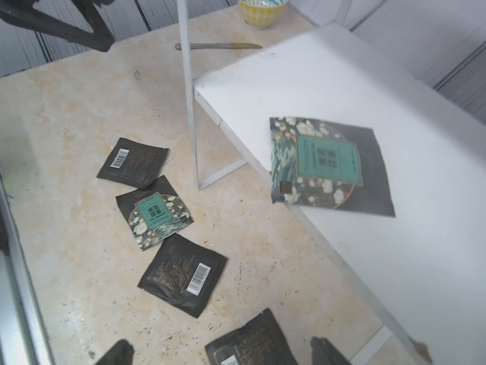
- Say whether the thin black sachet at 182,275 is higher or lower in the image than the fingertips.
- In the image, the thin black sachet at 182,275 appears higher than the fingertips.
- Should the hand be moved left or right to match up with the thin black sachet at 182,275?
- Left, as far as I can tell.
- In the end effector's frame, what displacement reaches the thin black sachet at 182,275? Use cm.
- Move 5.3 cm to the left, 11.5 cm down and 16.7 cm forward.
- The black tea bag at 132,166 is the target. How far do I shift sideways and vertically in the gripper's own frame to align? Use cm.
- To center the black tea bag at 132,166 on the tool axis, the gripper moves 14.3 cm to the left and 2.6 cm down.
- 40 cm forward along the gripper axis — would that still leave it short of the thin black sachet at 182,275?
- No
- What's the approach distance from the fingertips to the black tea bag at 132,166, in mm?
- 290 mm in the pointing direction.
